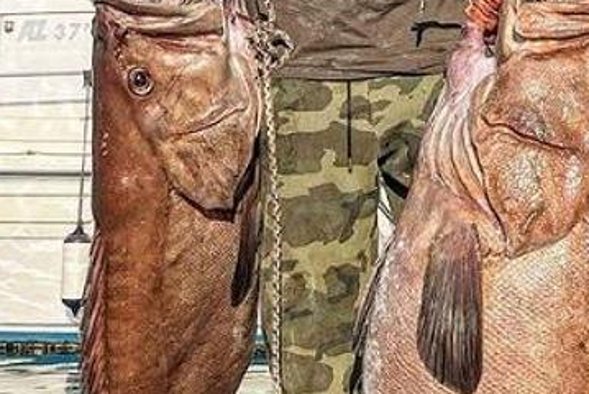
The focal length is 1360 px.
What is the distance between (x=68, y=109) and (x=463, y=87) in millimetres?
12762

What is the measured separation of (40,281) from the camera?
1464 cm

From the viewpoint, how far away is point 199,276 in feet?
9.45

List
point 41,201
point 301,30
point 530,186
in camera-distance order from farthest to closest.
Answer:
point 41,201, point 301,30, point 530,186

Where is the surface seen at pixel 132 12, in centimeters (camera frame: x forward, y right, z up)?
(286, -34, 39)

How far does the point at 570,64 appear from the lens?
111 inches

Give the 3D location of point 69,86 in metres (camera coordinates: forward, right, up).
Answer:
(15.53, -2.54, 1.26)

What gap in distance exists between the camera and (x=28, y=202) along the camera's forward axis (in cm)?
1437

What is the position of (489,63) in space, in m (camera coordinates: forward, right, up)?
(2.91, 0.42, 0.29)

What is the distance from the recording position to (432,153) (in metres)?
2.89

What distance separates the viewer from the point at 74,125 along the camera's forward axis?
49.6 ft

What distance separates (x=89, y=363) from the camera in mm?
2913

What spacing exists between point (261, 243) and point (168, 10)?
0.66 meters

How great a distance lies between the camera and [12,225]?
1449 cm

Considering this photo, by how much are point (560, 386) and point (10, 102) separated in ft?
44.7

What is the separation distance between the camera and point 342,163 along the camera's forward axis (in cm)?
359

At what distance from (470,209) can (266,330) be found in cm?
79

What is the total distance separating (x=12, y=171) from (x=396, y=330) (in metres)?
12.0

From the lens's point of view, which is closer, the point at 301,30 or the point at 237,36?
the point at 237,36

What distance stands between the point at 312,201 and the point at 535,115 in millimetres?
914

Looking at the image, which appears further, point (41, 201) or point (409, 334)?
point (41, 201)

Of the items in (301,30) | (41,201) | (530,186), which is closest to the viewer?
(530,186)

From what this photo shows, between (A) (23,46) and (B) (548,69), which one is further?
(A) (23,46)
